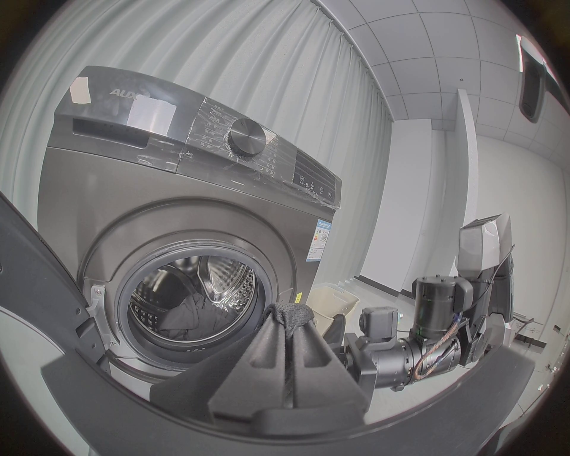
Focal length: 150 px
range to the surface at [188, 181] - 18.6 centimetres
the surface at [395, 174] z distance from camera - 210.8 centimetres
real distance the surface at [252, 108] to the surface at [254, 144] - 74.1 centimetres
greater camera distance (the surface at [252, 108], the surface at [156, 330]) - The surface at [252, 108]
